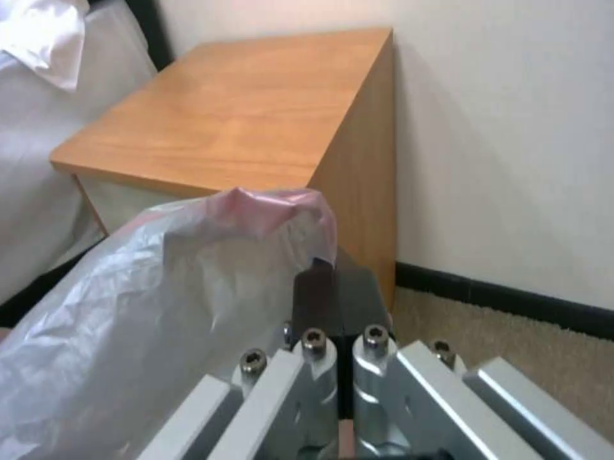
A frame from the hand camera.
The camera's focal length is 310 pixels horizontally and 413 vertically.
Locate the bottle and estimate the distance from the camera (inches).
I can't see the bottle here.
